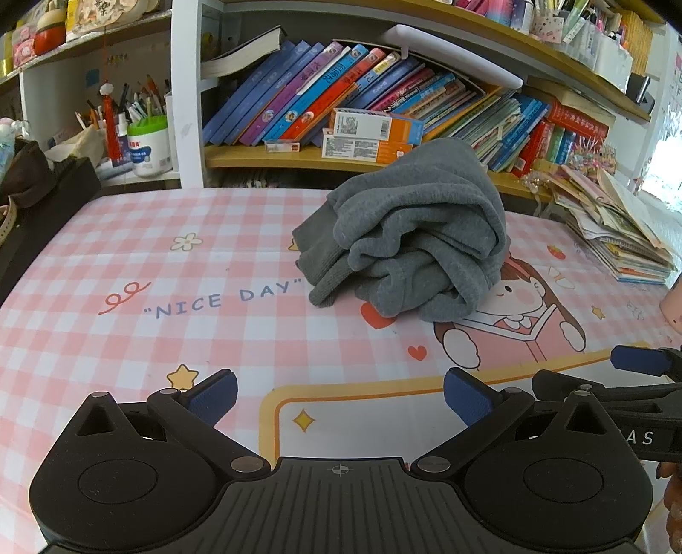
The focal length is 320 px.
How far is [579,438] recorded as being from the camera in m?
0.056

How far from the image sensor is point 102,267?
11.37 inches

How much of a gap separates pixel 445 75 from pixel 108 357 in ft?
1.969

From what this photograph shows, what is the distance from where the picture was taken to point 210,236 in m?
0.350

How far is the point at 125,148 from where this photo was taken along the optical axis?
1.452ft

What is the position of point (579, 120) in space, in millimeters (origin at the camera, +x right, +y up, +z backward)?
(533, 389, -480)

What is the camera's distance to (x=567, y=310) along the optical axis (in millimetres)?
324

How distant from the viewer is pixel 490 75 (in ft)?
1.175

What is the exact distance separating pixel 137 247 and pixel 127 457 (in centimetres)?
34.6

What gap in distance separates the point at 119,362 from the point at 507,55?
2.470ft

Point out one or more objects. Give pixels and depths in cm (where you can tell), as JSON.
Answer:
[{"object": "pink checked tablecloth", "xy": [171, 264], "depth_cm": 30.5}, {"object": "dark bag", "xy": [27, 172]}, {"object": "grey fleece garment", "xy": [409, 239]}, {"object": "pen jar", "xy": [147, 145], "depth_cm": 42.7}]

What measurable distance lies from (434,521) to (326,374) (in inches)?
7.65

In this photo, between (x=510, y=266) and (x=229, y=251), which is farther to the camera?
(x=510, y=266)

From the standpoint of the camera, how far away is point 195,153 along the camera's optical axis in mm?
404

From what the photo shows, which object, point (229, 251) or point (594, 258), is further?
point (594, 258)

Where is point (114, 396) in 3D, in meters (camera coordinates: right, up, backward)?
(-0.173, -0.079, -0.187)

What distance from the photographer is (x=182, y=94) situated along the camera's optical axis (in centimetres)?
33.8

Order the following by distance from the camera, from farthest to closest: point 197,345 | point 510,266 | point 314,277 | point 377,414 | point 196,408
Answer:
point 510,266, point 314,277, point 197,345, point 377,414, point 196,408
